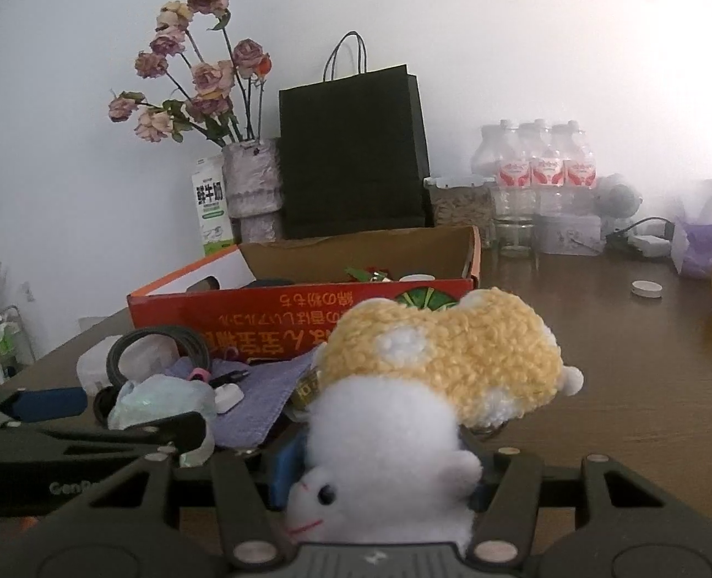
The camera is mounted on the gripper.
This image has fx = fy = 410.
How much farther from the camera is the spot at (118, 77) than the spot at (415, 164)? 9.9 in
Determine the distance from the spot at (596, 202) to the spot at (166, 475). 29.7 in
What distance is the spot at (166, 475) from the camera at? 3.0 in
